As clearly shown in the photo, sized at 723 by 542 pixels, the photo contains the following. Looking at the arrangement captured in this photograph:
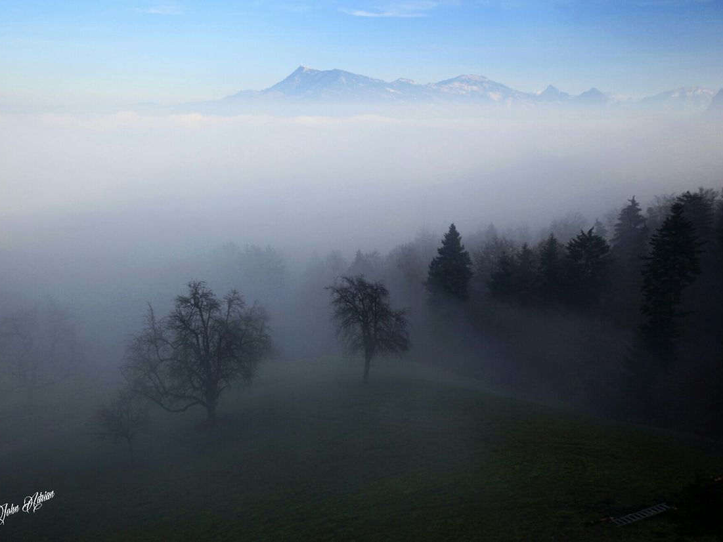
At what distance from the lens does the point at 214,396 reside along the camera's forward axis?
3885cm

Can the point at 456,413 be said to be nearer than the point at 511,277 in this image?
Yes

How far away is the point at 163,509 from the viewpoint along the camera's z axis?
84.9 feet

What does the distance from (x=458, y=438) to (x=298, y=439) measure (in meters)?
11.0

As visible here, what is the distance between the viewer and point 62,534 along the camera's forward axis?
2477cm

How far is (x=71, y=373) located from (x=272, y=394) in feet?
114

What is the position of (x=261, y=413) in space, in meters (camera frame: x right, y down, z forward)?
(-8.32, 11.88, 40.10)

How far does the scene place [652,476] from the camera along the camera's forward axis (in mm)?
20950

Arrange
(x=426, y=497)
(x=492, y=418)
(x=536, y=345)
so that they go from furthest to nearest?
(x=536, y=345) → (x=492, y=418) → (x=426, y=497)

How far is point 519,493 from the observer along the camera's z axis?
20.5m

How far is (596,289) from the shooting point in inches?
2029

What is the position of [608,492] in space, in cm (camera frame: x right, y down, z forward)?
(1018, 915, 1959)

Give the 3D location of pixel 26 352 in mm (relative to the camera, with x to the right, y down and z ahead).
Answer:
(-40454, 9905, 58523)

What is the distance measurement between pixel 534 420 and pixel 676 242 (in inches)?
730

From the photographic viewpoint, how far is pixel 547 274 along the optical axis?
5367 cm

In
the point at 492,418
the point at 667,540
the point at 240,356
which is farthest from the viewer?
the point at 240,356

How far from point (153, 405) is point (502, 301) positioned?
129 feet

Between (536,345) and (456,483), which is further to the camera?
(536,345)

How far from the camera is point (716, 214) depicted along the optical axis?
61.6 metres

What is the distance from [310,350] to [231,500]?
164 feet

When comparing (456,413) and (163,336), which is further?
(163,336)

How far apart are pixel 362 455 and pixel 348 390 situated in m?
13.9

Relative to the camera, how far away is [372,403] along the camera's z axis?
37923 mm
